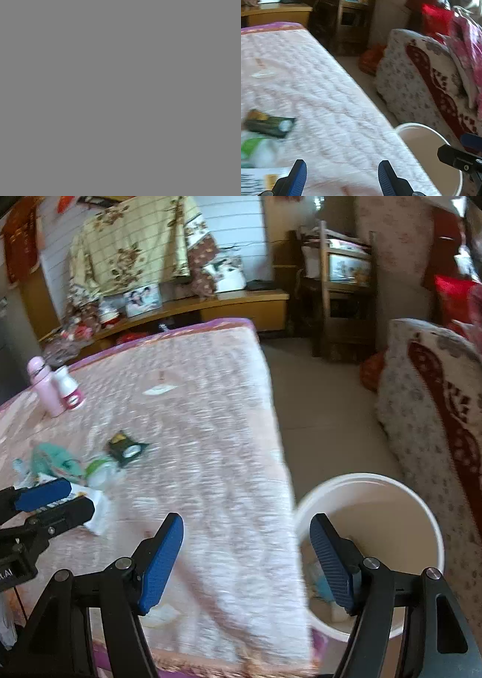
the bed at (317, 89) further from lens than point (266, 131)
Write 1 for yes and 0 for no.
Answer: 1
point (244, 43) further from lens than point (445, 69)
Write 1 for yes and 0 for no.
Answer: 0
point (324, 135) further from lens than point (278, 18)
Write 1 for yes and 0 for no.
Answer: 0
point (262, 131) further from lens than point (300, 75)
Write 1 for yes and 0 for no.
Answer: 0
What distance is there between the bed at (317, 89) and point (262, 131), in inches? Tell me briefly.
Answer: Close to 6.1 inches.
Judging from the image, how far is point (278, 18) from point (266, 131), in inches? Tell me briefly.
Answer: I get 51.0 inches.
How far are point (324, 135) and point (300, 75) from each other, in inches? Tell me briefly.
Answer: The distance is about 6.7 inches.
